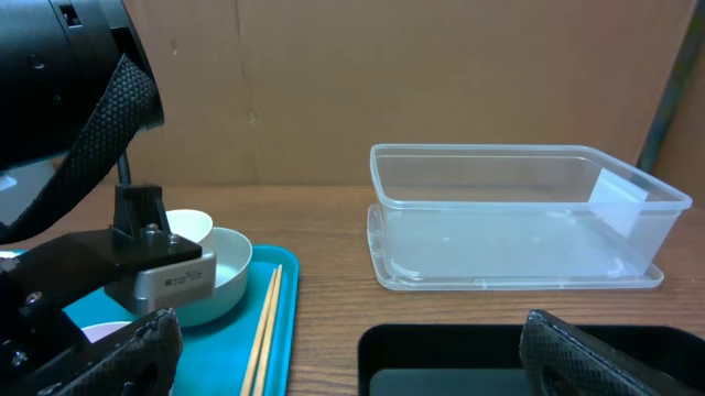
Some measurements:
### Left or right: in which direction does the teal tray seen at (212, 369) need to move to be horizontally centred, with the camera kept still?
right

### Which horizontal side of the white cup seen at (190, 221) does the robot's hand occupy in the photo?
right

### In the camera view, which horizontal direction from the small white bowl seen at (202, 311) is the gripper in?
right

